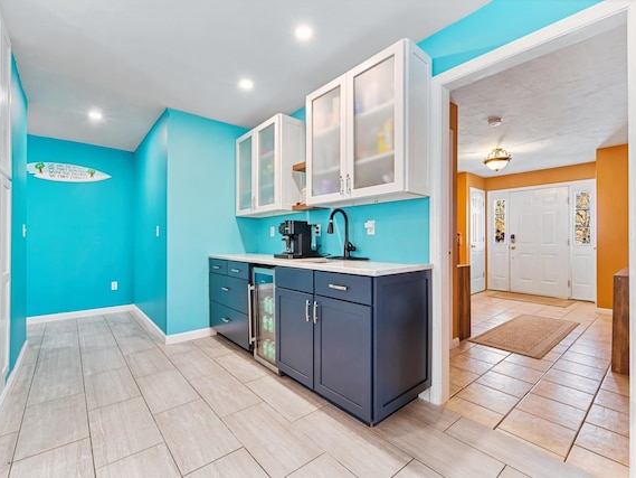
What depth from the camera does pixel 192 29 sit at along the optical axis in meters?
2.08

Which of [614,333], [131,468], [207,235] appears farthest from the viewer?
[207,235]

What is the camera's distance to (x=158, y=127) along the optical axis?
11.8 ft

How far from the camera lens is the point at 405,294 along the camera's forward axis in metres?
1.92

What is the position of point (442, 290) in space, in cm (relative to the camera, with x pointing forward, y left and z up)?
(210, -82, -34)

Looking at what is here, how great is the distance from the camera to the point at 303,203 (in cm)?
305

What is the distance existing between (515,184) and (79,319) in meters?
7.97

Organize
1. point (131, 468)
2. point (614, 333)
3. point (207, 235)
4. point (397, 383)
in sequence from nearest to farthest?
point (131, 468) < point (397, 383) < point (614, 333) < point (207, 235)

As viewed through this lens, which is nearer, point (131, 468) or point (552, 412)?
point (131, 468)

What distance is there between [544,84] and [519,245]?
14.5 ft

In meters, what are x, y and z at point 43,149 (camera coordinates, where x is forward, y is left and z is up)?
(4.08, 3.69, 1.20)

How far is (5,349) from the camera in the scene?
211cm

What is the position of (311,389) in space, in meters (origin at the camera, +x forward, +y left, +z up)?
(2.13, 0.05, -1.02)

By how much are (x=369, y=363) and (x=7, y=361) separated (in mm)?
2559

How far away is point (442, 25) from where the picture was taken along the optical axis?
6.71 ft

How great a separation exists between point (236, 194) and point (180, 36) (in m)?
1.83

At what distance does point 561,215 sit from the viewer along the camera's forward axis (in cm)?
591

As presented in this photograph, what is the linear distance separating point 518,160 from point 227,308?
536 cm

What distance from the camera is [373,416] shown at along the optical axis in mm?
1753

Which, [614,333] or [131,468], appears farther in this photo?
[614,333]

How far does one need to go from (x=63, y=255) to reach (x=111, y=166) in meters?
1.44

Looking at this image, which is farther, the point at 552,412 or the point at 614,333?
the point at 614,333

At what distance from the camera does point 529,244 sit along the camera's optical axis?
633cm
